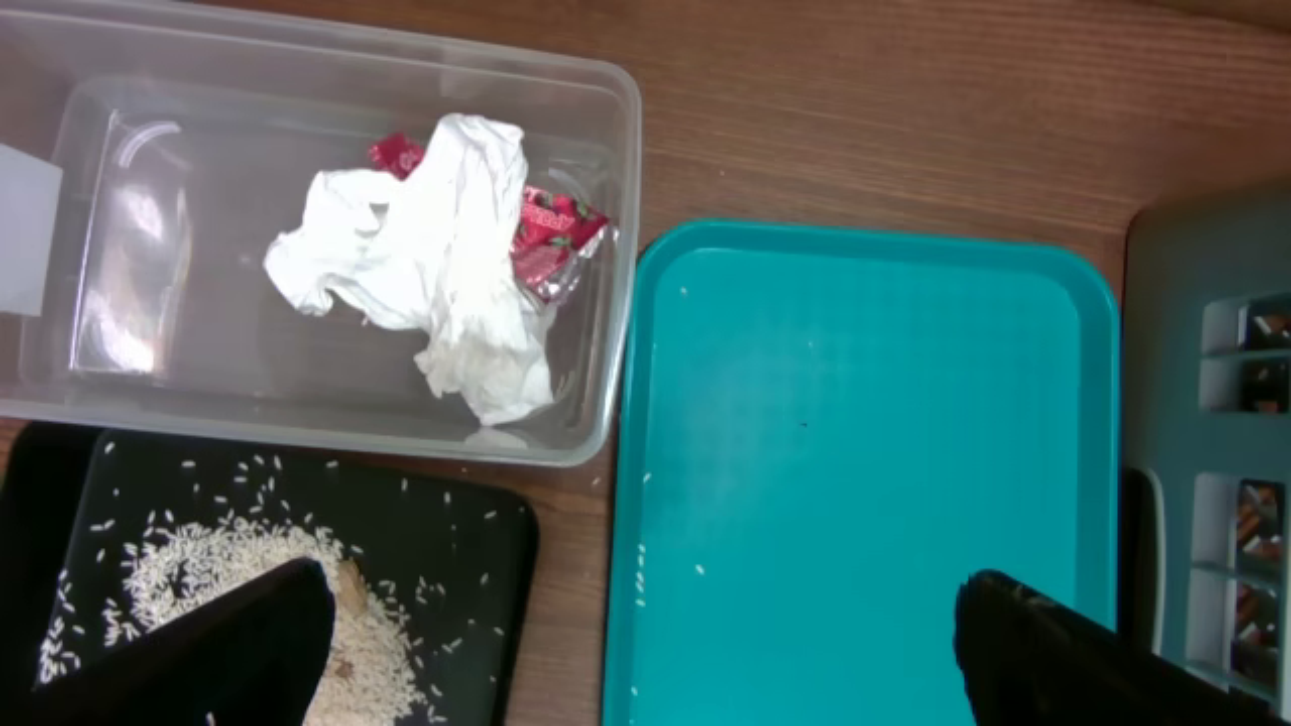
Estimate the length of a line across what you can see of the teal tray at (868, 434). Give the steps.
Real span ≈ 30.4 cm
Edges: (617, 472), (1113, 485)
Apparent span = √((1113 - 617)² + (485 - 472)²) = 496 px
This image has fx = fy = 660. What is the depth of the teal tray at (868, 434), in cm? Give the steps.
Depth = focal length × real span / apparent span = 660 × 30.4 / 496 = 40.5 cm
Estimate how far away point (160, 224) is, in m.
0.378
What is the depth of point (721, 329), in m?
0.397
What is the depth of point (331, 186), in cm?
35.0
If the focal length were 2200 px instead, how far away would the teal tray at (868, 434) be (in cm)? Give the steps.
Depth = focal length × real span / apparent span = 2200 × 30.4 / 496 = 134.8 cm
